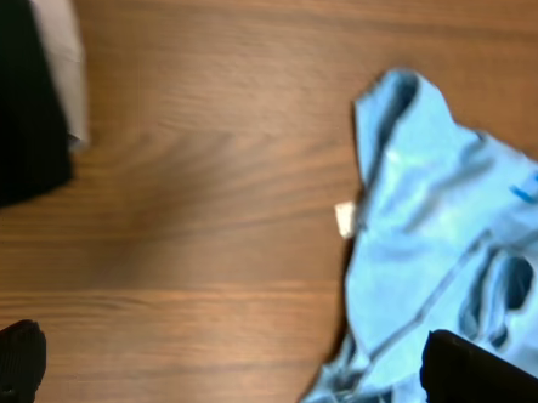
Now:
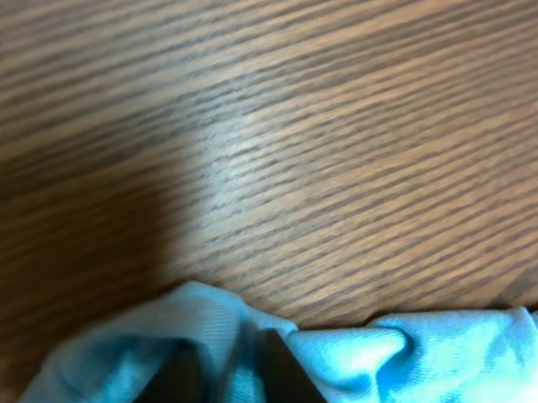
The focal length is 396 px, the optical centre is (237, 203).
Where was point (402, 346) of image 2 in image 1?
[476, 144]
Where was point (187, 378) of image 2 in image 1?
on the gripper
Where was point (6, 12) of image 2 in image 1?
out of view
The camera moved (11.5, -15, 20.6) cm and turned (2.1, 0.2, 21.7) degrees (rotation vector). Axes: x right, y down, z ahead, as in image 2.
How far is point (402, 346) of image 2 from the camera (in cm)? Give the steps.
Same point in image 1: (476, 144)
Lens distortion: small
Corrected for the turn = (476, 144) rotated by (-2.1, -0.2, -21.7) degrees = (436, 76)
Shift in y = 76 − 346 = -270 px
Pixels from centre = 76 − 203 = -127 px
Depth = (focal length × move down − pixels from centre × move ahead) ÷ shift = (396 × (-15) − (-127) × 20.6) ÷ (-270) = (-5940 − (-2616.2)) ÷ (-270) = -3323.8 ÷ (-270) = 12.3 cm
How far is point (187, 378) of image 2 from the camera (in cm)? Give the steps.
Same point in image 1: it moves with the camera, so can't triangulate
Depth ≈ 6.7 cm
